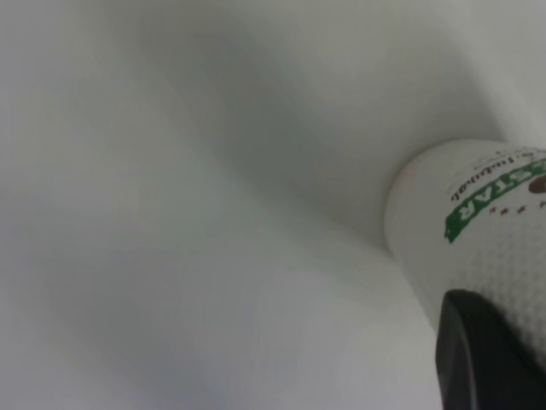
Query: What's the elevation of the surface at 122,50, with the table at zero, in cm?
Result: It's 0.0cm up.
